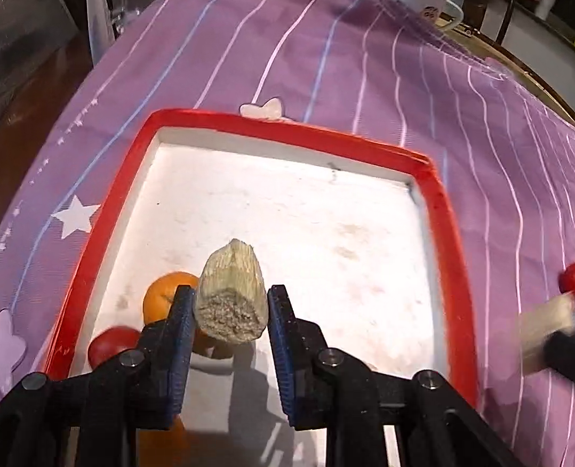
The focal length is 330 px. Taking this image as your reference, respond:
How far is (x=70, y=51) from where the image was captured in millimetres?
323

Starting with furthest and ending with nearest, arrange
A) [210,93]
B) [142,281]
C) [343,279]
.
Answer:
[210,93] → [343,279] → [142,281]

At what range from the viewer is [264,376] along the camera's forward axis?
154 mm

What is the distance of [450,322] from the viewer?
172 mm

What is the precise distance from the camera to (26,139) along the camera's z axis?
0.233 m

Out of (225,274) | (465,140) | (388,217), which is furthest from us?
(465,140)

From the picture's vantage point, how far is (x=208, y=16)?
0.263 metres

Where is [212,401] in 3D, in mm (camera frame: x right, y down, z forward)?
(-33, 83, 142)

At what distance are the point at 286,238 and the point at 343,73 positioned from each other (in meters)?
0.179

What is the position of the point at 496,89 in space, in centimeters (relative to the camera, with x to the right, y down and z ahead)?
(31.9, -19.8, 37.8)

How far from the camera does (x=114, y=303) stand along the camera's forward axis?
15.6 centimetres

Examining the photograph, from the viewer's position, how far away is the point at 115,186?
0.163m

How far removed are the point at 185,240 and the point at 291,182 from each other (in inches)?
3.19

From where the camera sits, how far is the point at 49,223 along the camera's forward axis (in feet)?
0.562

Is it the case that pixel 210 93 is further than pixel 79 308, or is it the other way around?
pixel 210 93

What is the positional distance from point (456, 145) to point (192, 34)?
10.86 inches

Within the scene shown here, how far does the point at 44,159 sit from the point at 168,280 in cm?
15.8

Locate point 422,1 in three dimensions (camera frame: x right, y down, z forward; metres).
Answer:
(0.204, -0.308, 0.343)

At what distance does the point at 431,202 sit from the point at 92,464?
228 mm

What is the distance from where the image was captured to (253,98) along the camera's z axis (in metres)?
0.256

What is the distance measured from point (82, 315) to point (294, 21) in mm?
345

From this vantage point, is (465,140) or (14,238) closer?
(14,238)

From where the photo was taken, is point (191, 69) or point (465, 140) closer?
point (191, 69)
